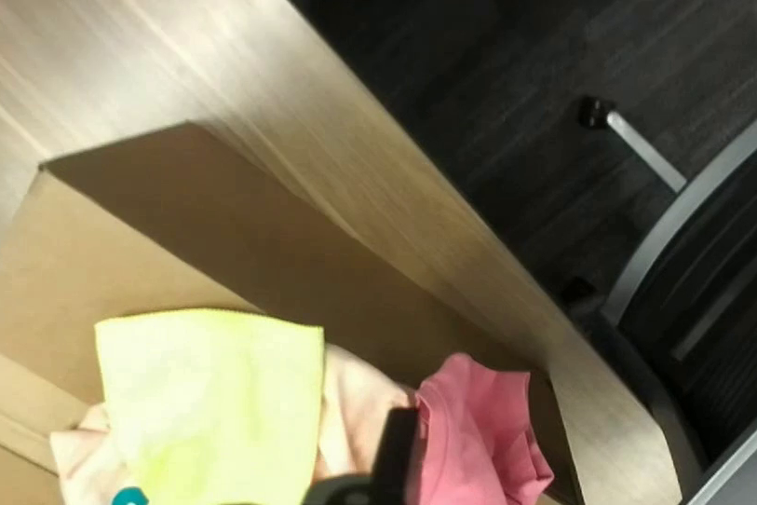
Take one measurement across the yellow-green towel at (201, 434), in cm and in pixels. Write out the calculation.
True span ≈ 14.1 cm
Opposite edges: (117, 448), (320, 415)
Apparent span = √((320 − 117)² + (448 − 415)²) = 206 px
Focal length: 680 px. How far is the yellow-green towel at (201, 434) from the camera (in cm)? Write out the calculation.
Depth = focal length × true span / apparent span = 680 × 14.1 / 206 = 46.5 cm
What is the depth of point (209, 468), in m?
0.439
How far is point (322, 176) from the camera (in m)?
0.689
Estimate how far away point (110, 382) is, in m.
0.454
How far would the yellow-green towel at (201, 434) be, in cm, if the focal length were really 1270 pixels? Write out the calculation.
Depth = focal length × true span / apparent span = 1270 × 14.1 / 206 = 86.9 cm
